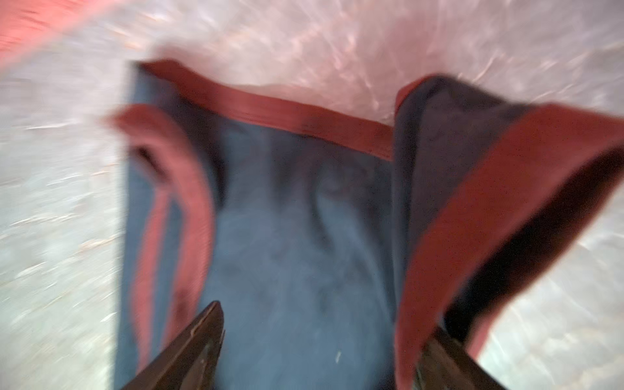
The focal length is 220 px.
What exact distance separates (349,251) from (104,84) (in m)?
0.21

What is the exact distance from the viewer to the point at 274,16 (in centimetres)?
13.4

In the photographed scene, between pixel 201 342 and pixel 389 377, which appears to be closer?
pixel 201 342

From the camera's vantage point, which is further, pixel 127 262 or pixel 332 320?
pixel 127 262

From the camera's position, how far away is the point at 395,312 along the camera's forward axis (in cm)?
13.2

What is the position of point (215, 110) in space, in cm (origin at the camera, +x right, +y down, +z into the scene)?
(-6.2, -5.0, 14.7)

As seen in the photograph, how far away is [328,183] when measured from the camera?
13.5 centimetres

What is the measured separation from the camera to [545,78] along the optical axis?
109mm

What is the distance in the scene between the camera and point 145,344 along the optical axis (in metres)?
0.17

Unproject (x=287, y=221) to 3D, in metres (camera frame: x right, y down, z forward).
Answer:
(-0.013, 0.019, 0.142)

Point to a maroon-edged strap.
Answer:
[489, 209]

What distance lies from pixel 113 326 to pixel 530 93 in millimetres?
320

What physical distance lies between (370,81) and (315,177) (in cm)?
6.1

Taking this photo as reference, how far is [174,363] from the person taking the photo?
0.06 metres

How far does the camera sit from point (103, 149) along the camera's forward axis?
0.554 feet

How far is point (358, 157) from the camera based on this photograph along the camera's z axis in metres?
0.13

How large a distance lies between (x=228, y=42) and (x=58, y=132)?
0.16 meters

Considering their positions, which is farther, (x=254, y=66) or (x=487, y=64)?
(x=254, y=66)
